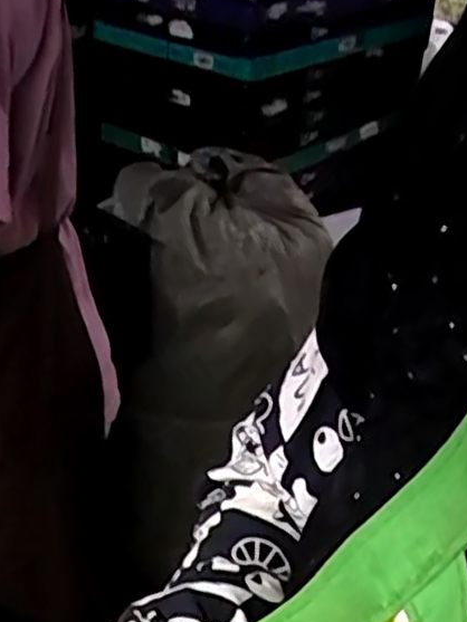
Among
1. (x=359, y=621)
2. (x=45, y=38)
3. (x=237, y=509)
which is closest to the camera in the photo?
(x=359, y=621)

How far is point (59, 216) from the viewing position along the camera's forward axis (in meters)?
0.674

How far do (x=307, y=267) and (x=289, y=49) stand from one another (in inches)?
13.88

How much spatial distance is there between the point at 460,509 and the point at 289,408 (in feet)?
0.592

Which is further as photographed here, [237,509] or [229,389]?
[229,389]

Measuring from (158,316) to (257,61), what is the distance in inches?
16.77

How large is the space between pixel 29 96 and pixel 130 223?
0.613 metres

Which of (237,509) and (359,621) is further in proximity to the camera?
(237,509)

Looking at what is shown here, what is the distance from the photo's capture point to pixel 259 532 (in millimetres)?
367

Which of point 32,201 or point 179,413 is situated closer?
point 32,201

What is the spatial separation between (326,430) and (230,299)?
863mm

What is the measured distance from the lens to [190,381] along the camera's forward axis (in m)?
1.214

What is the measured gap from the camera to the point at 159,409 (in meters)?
1.227

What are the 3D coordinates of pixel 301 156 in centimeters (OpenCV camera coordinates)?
(12.4, -28.2, 147.1)

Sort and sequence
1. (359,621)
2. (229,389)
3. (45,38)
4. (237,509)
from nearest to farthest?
(359,621) < (237,509) < (45,38) < (229,389)

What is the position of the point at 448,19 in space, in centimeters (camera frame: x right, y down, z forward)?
(59.0, -79.4, 225.0)

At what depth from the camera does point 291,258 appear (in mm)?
1249

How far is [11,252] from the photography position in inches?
24.86

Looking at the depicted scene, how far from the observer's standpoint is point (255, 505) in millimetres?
382

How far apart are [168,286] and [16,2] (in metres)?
0.660

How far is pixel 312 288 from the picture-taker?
50.96 inches

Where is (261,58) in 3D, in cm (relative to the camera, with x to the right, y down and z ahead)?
(4.3, -39.0, 125.1)

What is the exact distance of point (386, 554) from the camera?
20.2cm
